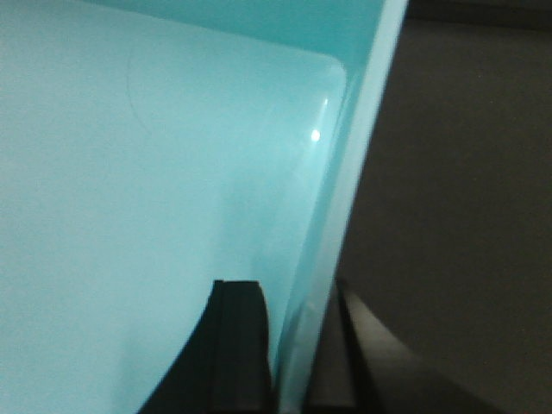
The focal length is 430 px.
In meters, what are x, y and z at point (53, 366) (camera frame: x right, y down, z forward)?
(-0.090, 0.071, 0.175)

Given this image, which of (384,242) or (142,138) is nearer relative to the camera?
(142,138)

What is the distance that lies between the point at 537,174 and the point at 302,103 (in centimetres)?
51.9

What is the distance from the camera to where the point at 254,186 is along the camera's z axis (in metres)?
0.177

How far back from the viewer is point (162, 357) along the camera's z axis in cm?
17.2

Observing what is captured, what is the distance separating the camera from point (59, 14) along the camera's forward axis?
199 millimetres

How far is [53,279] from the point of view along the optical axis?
0.587 feet

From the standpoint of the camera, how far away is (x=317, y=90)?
18.0 centimetres

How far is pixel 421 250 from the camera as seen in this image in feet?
1.720

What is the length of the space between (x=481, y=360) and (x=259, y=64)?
0.421m

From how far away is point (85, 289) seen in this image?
0.583 ft

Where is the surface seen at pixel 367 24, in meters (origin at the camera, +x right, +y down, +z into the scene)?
(0.027, -0.050, 0.127)

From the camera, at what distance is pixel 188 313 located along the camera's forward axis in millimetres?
177

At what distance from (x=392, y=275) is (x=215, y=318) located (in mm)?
450

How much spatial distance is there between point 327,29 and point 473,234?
0.450m

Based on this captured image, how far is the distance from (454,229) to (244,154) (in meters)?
0.433

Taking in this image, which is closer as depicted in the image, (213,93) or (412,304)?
(213,93)

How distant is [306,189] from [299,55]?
5.7 centimetres

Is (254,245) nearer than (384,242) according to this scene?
Yes

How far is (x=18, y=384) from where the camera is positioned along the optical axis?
175 millimetres

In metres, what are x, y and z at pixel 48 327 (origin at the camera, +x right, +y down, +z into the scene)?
(-0.093, 0.056, 0.177)
